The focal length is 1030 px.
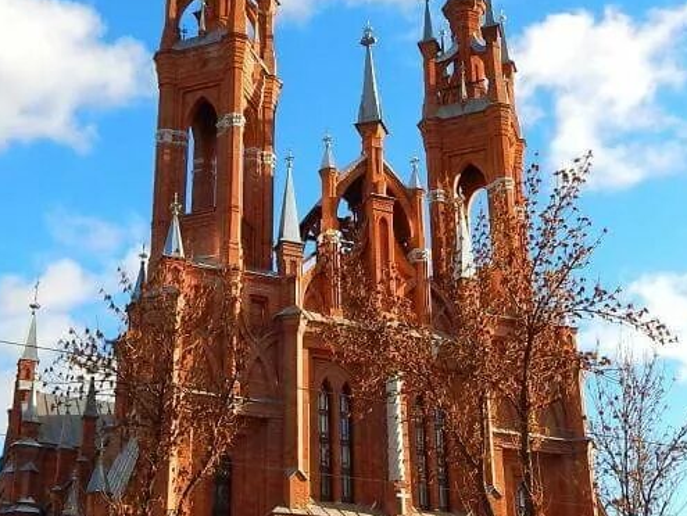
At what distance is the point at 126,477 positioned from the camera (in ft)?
89.4

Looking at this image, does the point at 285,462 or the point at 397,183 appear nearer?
the point at 285,462

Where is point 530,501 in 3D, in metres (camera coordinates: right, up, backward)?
(4.04, -5.27, -21.99)

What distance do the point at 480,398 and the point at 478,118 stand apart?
18785 millimetres

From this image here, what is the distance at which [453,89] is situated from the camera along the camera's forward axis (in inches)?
1633

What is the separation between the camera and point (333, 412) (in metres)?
31.7

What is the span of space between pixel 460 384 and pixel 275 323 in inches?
373

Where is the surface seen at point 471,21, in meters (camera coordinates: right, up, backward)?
(5.19, 9.62, -42.96)

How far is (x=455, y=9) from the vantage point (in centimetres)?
4342

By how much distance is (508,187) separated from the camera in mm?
37688

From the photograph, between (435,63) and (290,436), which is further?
(435,63)

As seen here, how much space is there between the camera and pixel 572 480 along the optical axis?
110ft

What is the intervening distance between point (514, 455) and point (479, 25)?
61.3 feet

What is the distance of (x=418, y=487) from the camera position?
3178 centimetres

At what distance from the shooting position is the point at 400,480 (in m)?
30.4

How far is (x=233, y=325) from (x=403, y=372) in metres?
6.22

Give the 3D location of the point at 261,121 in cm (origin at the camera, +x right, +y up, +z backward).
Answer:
(-299, 492, -3765)

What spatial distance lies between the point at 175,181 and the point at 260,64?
5890mm

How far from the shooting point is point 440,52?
42.4 metres

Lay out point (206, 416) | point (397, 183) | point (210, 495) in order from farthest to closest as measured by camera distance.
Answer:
1. point (397, 183)
2. point (210, 495)
3. point (206, 416)

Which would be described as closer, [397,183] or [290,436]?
[290,436]

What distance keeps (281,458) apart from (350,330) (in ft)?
14.3

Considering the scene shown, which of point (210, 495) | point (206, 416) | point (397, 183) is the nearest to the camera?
point (206, 416)
